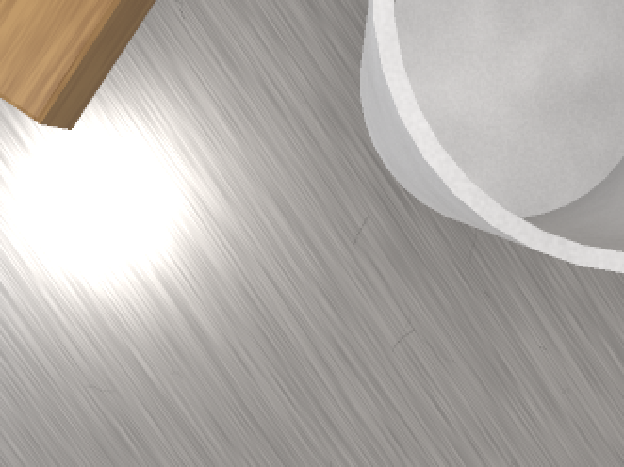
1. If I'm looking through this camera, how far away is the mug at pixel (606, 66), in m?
0.206 m.
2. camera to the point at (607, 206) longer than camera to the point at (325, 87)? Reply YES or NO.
NO.
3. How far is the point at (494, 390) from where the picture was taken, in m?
0.217 m.
